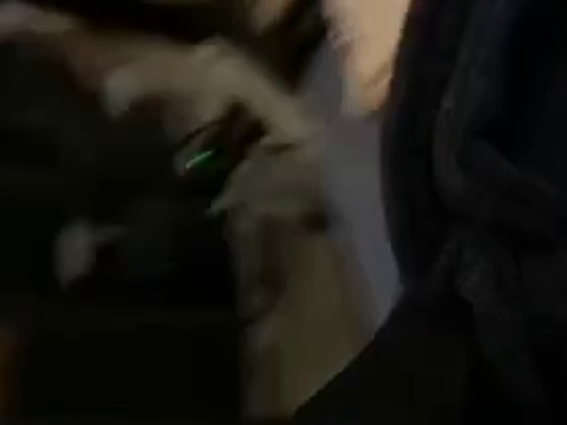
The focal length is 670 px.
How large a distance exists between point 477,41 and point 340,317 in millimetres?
2144

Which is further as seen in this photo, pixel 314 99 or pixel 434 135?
pixel 314 99

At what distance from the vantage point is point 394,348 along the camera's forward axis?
70 mm

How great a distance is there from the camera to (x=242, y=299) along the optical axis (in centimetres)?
272.2

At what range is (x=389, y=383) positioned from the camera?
6.3 cm

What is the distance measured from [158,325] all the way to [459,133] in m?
2.561

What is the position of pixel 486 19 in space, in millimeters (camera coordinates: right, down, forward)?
(28, -27, 88)

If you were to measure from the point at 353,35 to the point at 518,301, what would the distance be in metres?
0.491

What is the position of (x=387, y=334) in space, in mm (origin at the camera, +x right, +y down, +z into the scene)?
(12, 13, 74)

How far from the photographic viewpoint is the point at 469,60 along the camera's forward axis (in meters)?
0.090

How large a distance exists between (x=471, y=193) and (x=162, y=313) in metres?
2.566

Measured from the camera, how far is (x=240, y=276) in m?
2.767

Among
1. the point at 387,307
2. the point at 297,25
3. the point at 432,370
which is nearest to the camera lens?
the point at 432,370

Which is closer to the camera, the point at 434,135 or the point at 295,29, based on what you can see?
the point at 434,135

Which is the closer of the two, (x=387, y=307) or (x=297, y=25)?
(x=387, y=307)

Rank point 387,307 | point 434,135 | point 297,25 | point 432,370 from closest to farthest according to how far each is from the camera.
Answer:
point 432,370 → point 434,135 → point 387,307 → point 297,25

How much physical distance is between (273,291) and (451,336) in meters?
2.598

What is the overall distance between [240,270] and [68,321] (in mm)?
635

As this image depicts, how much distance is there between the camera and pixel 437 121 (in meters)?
0.093

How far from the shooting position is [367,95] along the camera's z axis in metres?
0.523

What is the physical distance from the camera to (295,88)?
67.2 centimetres

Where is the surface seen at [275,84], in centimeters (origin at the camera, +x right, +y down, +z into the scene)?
(-0.7, -12.4, 65.3)

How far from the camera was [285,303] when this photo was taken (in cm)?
255.5
